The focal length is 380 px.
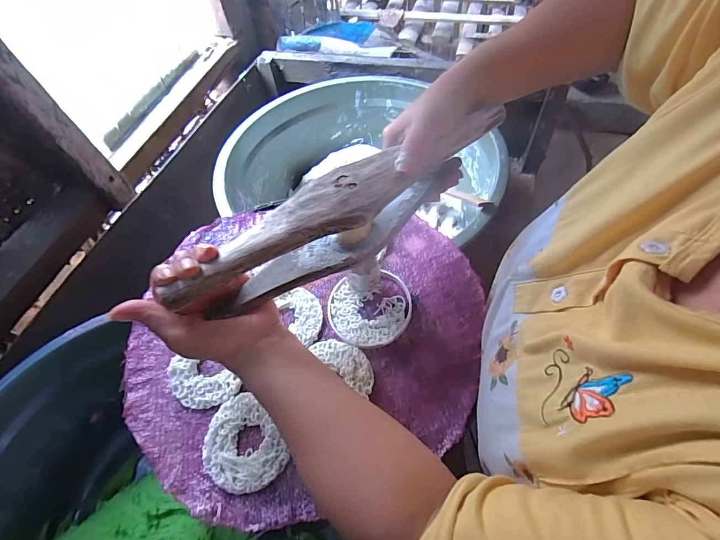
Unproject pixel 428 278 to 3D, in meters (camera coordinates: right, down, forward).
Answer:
(0.075, 0.009, 0.416)

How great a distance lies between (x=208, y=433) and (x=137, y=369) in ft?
0.350

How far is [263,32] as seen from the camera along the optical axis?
0.860 meters

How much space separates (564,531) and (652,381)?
79 mm

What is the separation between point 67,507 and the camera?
1.525 ft

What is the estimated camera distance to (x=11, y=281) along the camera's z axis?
1.643 feet

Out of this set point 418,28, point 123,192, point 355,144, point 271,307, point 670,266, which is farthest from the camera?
point 418,28

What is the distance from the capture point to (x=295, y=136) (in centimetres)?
68.6

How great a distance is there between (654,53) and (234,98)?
2.070 ft

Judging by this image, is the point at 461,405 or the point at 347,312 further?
the point at 347,312

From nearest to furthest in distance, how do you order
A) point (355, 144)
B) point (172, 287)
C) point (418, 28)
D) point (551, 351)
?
point (551, 351)
point (172, 287)
point (355, 144)
point (418, 28)

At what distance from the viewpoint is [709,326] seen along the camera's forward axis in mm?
155

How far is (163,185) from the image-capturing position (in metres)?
0.580

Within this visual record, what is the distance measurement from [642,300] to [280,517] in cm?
29.5

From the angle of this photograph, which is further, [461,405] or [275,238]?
[461,405]

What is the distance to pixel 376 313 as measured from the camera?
0.400 meters

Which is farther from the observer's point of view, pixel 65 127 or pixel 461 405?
pixel 65 127

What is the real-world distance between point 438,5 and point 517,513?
3.303 feet

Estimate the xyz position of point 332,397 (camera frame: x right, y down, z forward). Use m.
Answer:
(-0.020, 0.091, 0.271)

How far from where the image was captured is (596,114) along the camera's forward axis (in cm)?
69.0

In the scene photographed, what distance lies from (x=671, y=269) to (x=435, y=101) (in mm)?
208

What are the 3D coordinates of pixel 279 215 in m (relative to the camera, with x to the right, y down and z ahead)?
(-0.062, -0.042, 0.294)

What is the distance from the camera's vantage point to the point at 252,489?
0.314 m
